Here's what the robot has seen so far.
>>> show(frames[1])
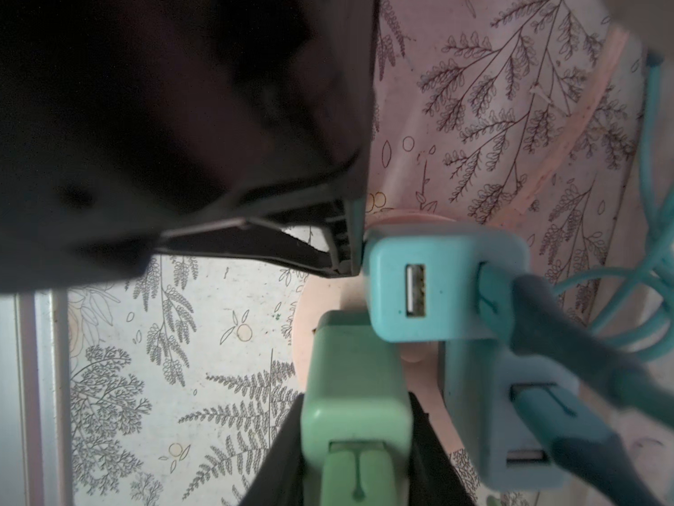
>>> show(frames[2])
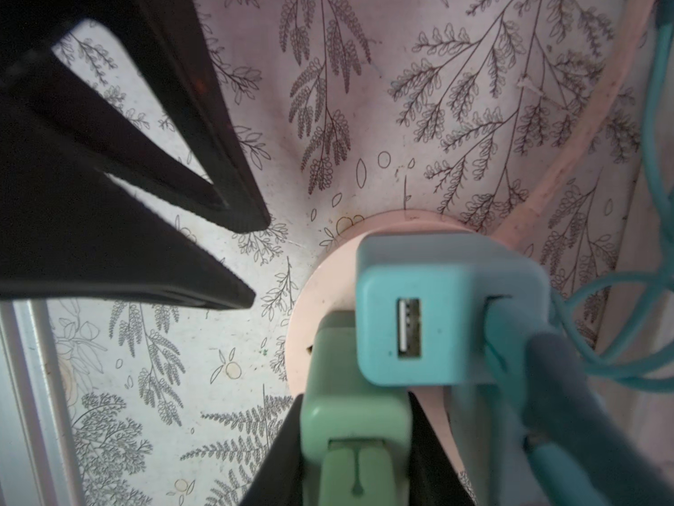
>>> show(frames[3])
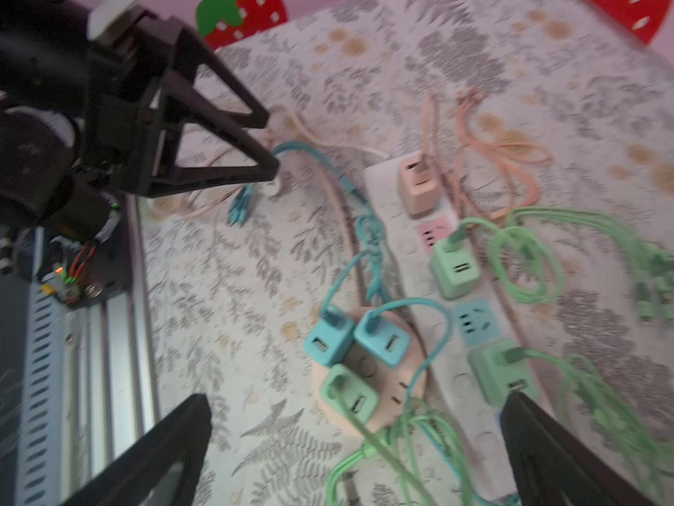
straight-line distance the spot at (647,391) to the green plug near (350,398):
26.5cm
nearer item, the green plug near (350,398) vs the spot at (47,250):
the green plug near (350,398)
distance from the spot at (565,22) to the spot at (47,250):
76.6cm
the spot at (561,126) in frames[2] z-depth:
11.7cm
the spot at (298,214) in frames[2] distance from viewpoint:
13.6cm
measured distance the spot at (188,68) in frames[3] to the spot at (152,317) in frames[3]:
24.8cm
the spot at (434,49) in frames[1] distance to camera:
13.2cm
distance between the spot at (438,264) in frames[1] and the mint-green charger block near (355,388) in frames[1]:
3.4cm
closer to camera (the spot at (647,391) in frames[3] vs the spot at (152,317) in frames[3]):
the spot at (647,391) in frames[3]
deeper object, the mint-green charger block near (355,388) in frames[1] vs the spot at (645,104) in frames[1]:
the spot at (645,104) in frames[1]
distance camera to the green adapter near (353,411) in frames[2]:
6.8cm
